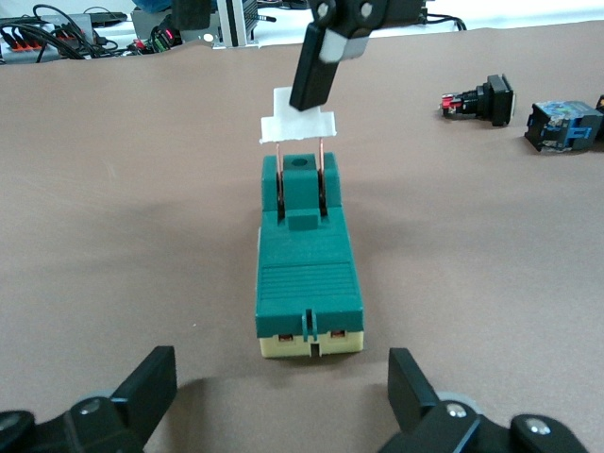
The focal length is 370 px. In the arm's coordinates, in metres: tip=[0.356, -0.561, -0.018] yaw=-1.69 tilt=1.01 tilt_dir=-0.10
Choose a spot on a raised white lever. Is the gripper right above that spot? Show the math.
Raised white lever: pixel (299, 126)
Spot straight below the gripper: (281, 368)
Gap right in the picture ≈ 0.011 m
Gap up in the picture ≈ 0.099 m
Picture right, in the arm's axes = (cos(yaw), sin(yaw)) = (cos(-1.69), sin(-1.69)) = (-0.119, -0.993)
Picture up, in the arm's axes = (-sin(yaw), cos(yaw)) = (0.993, -0.119)
Move = gap right · picture right + gap up · picture up = 0.011 · (-0.119, -0.993) + 0.099 · (0.993, -0.119) = (0.097, -0.023) m
Goal = tip + move = (0.356, -0.561) + (0.097, -0.023) = (0.453, -0.584) m
Length of the move = √(0.097² + (-0.023)²) = 0.100 m
Lined up (within 0.02 m)? 0.100 ≥ 0.02, so no
